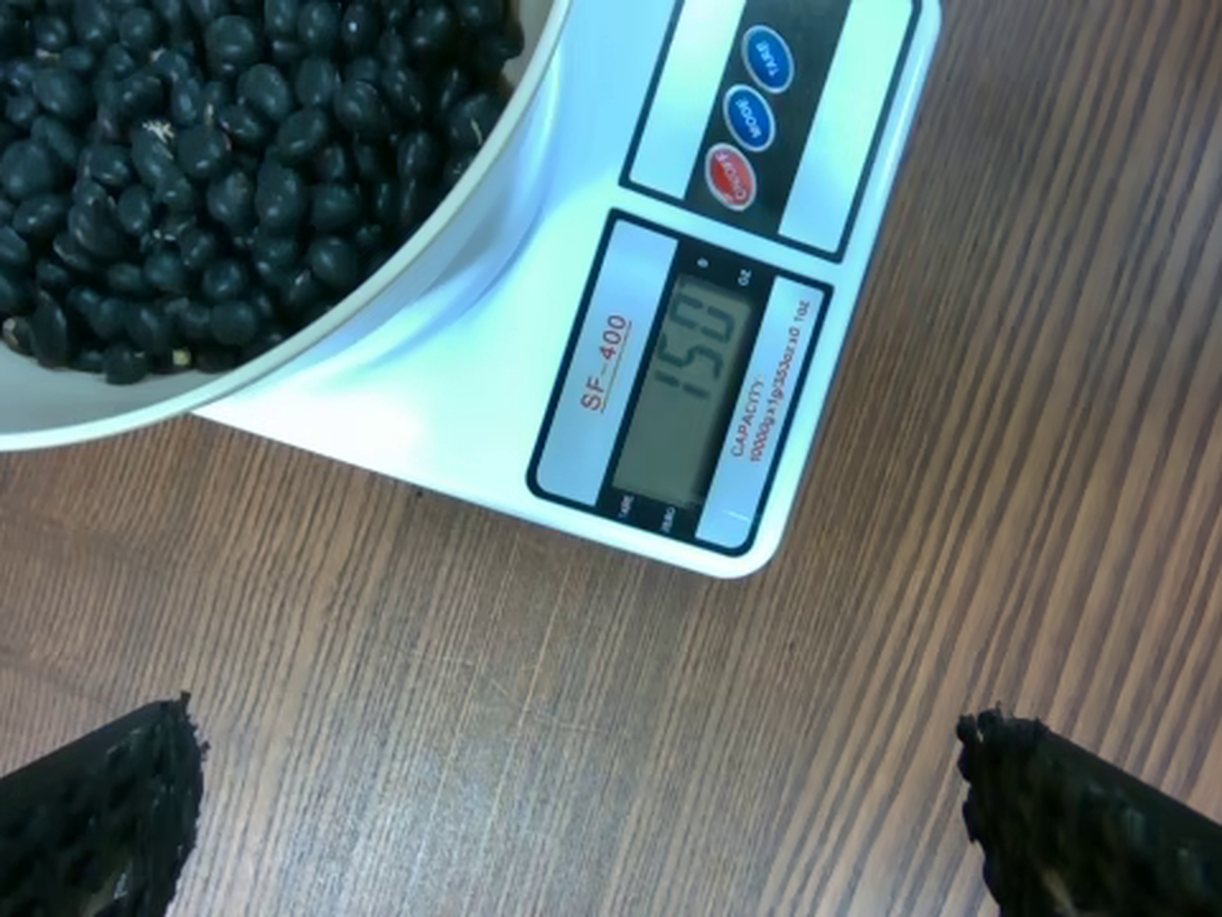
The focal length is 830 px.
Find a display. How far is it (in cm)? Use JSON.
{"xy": [693, 368], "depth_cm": 19.1}
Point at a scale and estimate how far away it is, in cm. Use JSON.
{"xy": [586, 390], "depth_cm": 18.8}
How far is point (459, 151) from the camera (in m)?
0.16
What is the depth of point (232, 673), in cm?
21.2
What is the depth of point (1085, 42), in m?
0.21
